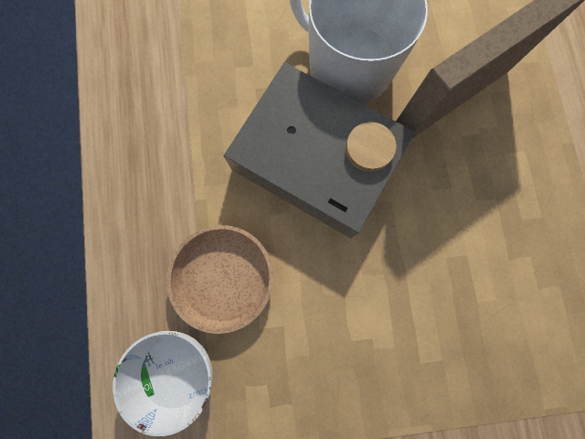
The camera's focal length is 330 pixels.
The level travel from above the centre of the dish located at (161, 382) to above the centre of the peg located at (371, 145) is 24.0cm.
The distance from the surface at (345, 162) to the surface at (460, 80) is 9.4cm.
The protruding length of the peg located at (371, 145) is 0.8cm.
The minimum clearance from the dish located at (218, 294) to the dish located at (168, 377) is 0.7cm.
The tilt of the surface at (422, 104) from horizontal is 90 degrees.
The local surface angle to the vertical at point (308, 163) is 90 degrees.
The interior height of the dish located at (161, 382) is 2.5cm.
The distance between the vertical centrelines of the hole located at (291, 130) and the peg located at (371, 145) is 6.5cm.
